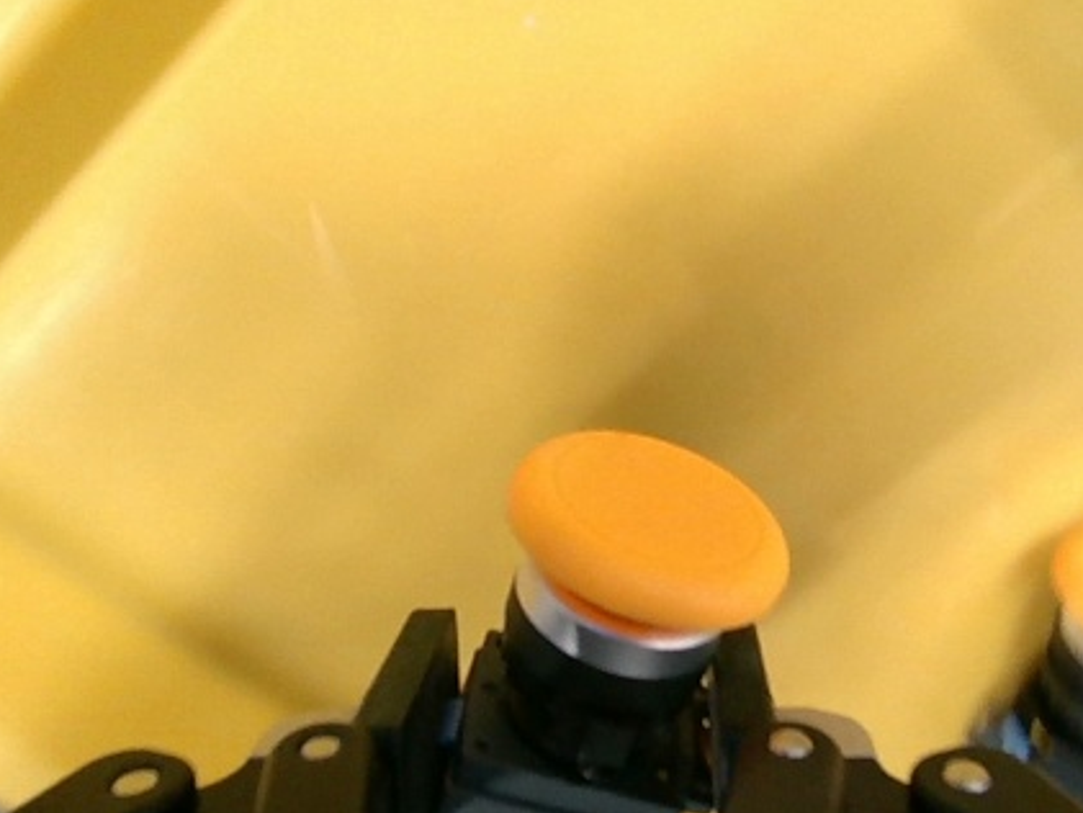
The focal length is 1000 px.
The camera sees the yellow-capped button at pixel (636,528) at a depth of 4.8 inches.
